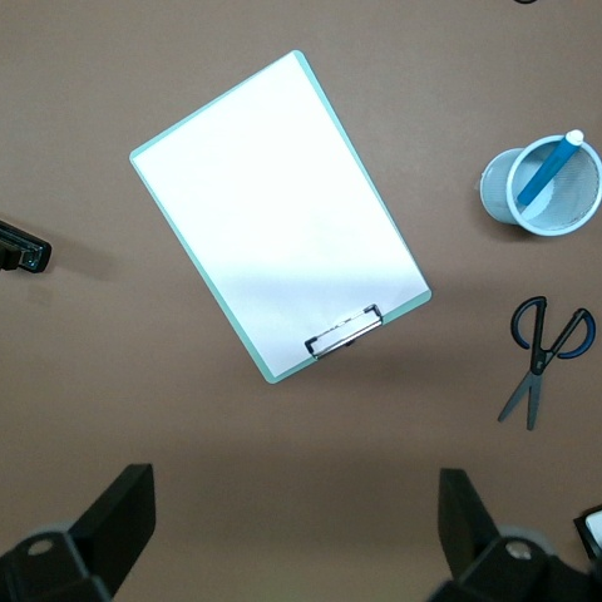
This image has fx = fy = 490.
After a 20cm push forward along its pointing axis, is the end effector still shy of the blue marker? Yes.
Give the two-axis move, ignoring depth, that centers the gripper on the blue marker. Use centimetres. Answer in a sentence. Along its own axes, the gripper should go toward the blue marker by 21.7cm to the right and 16.6cm up.
